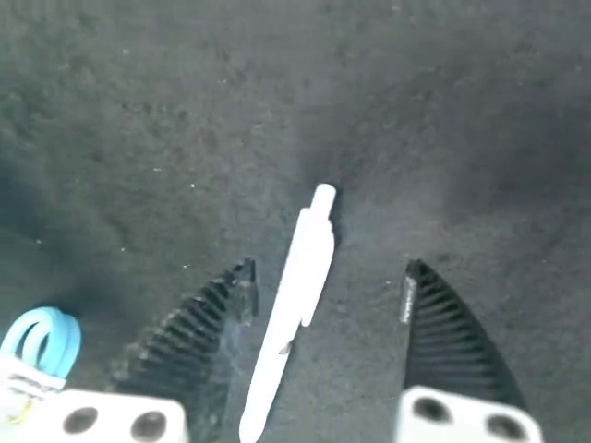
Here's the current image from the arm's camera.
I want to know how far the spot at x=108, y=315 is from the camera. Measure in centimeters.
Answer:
In camera coordinates, the spot at x=108, y=315 has a depth of 16.5cm.
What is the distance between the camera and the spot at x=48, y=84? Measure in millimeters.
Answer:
Relative to the camera, the spot at x=48, y=84 sits at a depth of 121mm.
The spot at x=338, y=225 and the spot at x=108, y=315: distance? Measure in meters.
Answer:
Going straight from the spot at x=338, y=225 to the spot at x=108, y=315 covers 0.099m.
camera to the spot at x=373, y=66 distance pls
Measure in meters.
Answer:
The distance between the lens and the spot at x=373, y=66 is 0.115m.
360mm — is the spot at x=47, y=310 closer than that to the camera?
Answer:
Yes
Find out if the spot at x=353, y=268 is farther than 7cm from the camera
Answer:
Yes
